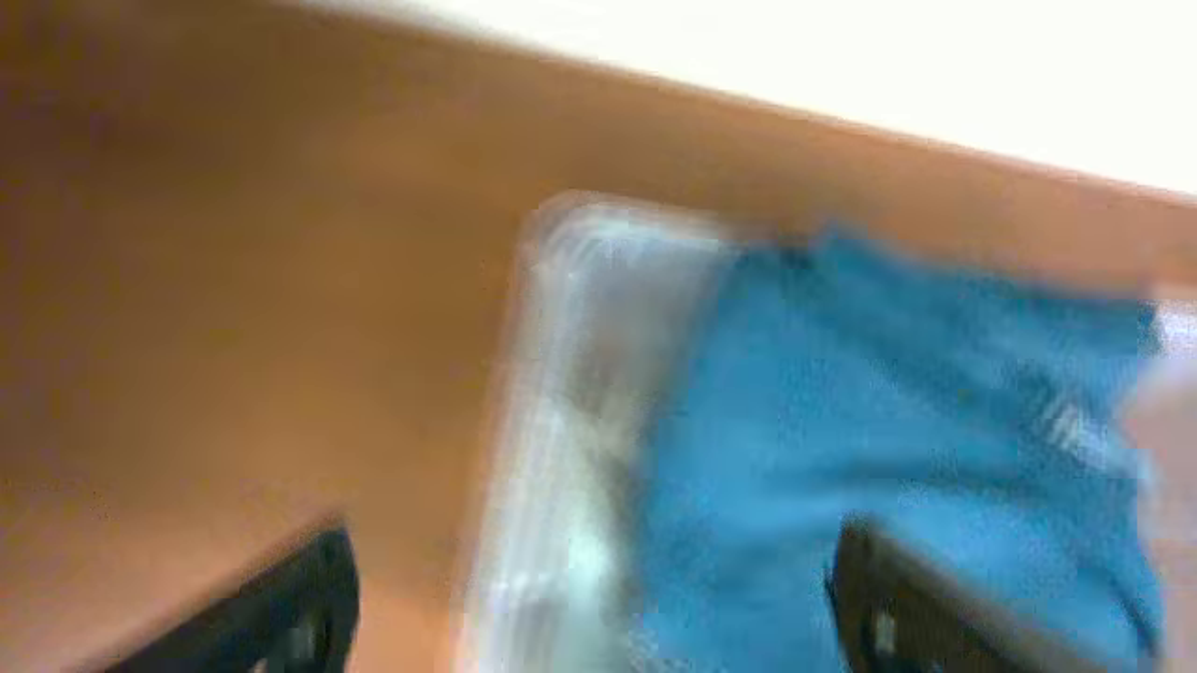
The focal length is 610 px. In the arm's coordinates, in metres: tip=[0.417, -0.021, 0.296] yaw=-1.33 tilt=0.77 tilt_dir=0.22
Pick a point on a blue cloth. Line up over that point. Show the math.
Blue cloth: at (850, 410)
Going straight down, the gripper lands at: (587, 541)
Gap right in the picture ≈ 0.126 m
Gap up in the picture ≈ 0.063 m
Picture right, in the arm's axes = (cos(yaw), sin(yaw)) = (cos(-1.33), sin(-1.33)) = (0.238, -0.971)
Picture up, in the arm's axes = (-sin(yaw), cos(yaw)) = (0.971, 0.238)
Move = gap right · picture right + gap up · picture up = 0.126 · (0.238, -0.971) + 0.063 · (0.971, 0.238) = (0.091, -0.107) m
New position = tip + move = (0.417, -0.021) + (0.091, -0.107) = (0.508, -0.128) m
Length of the move = √(0.091² + (-0.107)²) = 0.140 m
Lined up before moving (within 0.02 m)? 0.140 ≥ 0.02, so no
